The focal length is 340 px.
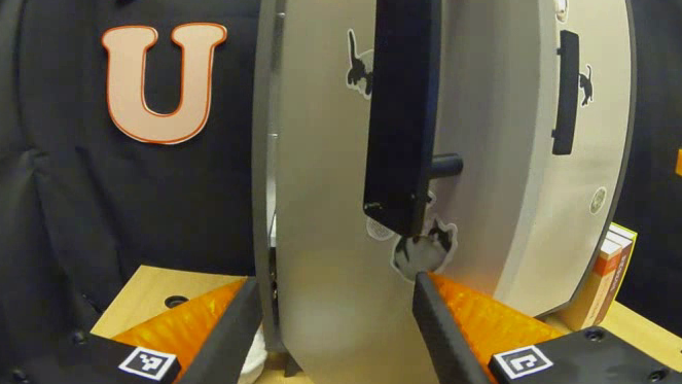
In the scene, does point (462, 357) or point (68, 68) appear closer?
point (462, 357)

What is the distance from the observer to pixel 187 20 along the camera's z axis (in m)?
0.56

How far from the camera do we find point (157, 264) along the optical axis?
81.0cm

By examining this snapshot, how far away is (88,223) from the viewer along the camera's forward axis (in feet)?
2.35

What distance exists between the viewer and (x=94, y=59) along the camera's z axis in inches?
21.91

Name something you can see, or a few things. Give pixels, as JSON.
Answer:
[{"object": "white lidded bowl", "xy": [249, 372]}]

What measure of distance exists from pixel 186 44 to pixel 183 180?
0.35 meters

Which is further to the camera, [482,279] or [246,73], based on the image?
[246,73]

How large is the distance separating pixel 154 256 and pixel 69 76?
0.58 meters

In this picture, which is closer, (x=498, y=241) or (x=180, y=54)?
(x=498, y=241)

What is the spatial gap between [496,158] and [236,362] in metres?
0.14

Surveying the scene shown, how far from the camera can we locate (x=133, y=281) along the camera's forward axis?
66.3 centimetres

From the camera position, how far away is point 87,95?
0.59 m

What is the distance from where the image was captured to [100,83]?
58.6 centimetres

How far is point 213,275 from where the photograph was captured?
30.76 inches

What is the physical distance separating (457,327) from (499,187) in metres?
0.06

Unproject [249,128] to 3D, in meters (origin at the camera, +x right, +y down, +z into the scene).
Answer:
(-0.200, -0.153, 0.683)

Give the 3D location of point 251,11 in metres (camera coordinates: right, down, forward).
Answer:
(-0.194, -0.425, 0.580)
